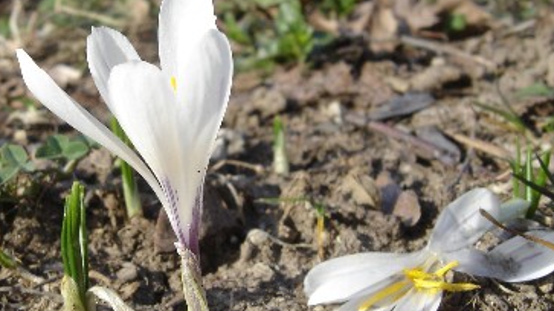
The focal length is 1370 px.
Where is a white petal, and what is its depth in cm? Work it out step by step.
Pixel: (202, 102)
Endpoints: (193, 221), (212, 29)
Apparent size = √((212 − 193)² + (221 − 29)²) = 193 px
True size ≈ 4.1 cm
Distance from the camera = focal length × true size / apparent size = 1370 × 4.1 / 193 = 29.1 cm
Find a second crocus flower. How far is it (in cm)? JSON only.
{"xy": [429, 267], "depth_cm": 35.2}
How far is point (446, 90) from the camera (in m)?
0.473
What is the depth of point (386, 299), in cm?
34.6
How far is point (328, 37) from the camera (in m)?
0.499
